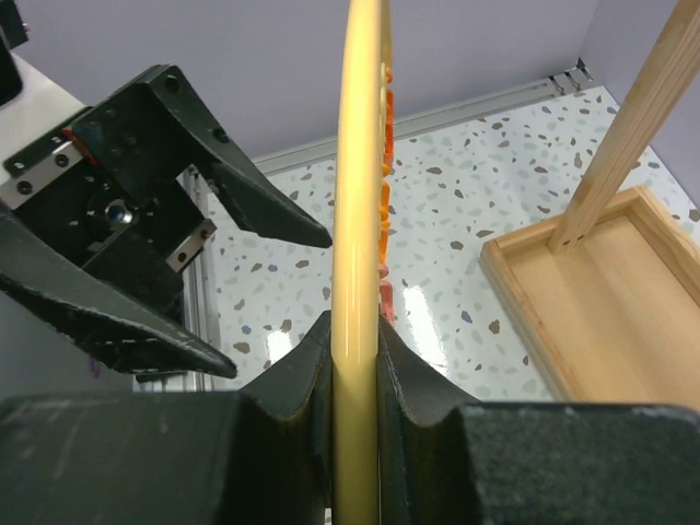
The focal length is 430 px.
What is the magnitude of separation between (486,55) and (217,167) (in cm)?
65.6

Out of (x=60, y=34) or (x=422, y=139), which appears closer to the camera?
(x=60, y=34)

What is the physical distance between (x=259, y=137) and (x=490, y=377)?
1.794 feet

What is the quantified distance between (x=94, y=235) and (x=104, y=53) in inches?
19.25

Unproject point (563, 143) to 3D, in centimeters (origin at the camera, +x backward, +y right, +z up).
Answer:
(-68.2, 32.8, 20.0)

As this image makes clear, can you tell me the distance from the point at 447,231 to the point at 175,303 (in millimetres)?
419

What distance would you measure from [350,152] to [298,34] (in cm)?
59.3

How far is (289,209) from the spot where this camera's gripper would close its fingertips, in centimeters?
9.7

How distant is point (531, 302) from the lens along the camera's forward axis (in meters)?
0.524

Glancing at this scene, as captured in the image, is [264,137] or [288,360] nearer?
[288,360]

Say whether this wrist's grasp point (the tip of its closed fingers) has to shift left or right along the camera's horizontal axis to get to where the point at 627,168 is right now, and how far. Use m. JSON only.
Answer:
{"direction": "right", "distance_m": 0.286}

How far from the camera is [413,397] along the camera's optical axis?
0.079m

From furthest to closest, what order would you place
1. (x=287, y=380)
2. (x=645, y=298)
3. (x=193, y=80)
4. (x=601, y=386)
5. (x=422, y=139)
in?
(x=422, y=139)
(x=193, y=80)
(x=645, y=298)
(x=601, y=386)
(x=287, y=380)

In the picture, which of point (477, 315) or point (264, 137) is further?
point (264, 137)

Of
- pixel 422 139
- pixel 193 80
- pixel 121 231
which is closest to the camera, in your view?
pixel 121 231

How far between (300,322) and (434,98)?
478 millimetres

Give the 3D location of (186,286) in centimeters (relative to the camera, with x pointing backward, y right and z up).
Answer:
(-65.1, -26.1, -2.5)

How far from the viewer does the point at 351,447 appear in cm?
9.4

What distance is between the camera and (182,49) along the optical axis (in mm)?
590

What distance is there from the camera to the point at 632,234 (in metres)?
0.591

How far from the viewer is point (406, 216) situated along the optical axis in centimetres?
65.8

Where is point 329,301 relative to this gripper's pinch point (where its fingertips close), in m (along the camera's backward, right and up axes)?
(-0.462, -0.039, -0.028)

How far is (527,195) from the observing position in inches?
25.53

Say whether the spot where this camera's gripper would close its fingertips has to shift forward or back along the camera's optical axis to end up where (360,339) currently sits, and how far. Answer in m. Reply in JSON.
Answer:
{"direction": "back", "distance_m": 0.050}

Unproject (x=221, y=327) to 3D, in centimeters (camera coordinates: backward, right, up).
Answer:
(-61.2, -19.5, -8.3)

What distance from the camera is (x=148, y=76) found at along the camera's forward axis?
213 millimetres

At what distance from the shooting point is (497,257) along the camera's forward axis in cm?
55.4
